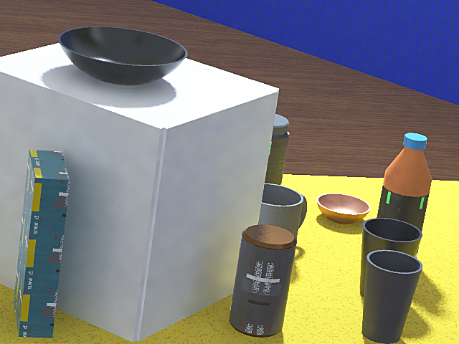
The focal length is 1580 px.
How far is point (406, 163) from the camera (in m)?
2.097
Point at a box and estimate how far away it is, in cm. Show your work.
Location: (41, 243)
Opposite edges: (32, 337), (50, 151)
Size in pixels = √((50 - 32)² + (337 - 151)²) = 187 px
Actual size ≈ 21.3 cm
Depth = focal length · actual size / size in pixels = 1580 · 21.3 / 187 = 180.0 cm
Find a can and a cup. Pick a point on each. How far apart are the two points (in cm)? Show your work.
Can: at (262, 280), depth ≈ 185.6 cm
Cup: at (388, 294), depth ≈ 188.7 cm
Offset across the image ≈ 15.2 cm
Depth offset = 188.7 - 185.6 = 3.1 cm
Straight-line distance = √(offset across the image² + depth offset²) = √(15.2² + 3.1²) = 15.5 cm
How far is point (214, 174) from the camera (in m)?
1.862
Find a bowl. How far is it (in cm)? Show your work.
Location: (121, 52)
Opposite edges: (62, 48), (181, 63)
Size in pixels = √((181 - 62)² + (63 - 48)²) = 120 px
Actual size ≈ 14.0 cm
Depth = focal length · actual size / size in pixels = 1580 · 14.0 / 120 = 184.3 cm
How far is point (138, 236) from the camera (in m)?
1.788
